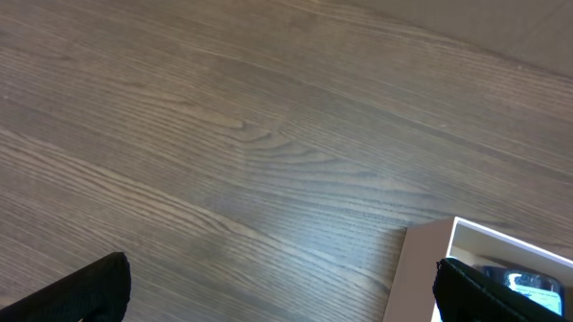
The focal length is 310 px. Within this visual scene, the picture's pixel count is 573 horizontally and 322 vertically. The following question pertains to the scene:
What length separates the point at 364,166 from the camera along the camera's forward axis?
1.334 ft

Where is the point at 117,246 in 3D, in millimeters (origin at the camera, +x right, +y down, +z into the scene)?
(-195, 99, 357)

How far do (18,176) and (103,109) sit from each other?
12.6 centimetres

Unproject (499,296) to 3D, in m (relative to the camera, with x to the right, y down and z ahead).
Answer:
(0.048, 0.030, 0.069)

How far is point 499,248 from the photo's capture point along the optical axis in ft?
1.041

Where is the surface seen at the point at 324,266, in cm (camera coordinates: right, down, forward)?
(4.4, 12.4, 36.6)

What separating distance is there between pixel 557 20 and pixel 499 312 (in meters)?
0.490

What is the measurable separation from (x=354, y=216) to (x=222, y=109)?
0.722 ft

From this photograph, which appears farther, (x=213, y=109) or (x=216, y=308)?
(x=213, y=109)

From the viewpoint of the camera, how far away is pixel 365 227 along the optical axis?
15.08 inches

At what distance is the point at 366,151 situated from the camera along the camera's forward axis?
41.3cm

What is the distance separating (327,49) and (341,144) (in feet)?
0.491

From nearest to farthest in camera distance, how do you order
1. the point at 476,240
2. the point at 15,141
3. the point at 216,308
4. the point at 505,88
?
1. the point at 476,240
2. the point at 216,308
3. the point at 15,141
4. the point at 505,88

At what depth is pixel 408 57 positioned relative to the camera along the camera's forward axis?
18.22 inches

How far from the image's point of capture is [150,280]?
1.146 ft

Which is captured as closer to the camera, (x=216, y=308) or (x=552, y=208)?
(x=216, y=308)

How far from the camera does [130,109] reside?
0.409 meters

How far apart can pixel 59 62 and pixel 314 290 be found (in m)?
0.452

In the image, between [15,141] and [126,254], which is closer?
[126,254]

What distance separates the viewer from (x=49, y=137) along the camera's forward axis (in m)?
0.390

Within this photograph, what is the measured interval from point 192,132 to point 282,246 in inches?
7.29

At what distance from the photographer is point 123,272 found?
9.2cm

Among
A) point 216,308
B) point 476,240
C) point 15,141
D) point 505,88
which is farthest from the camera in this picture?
point 505,88
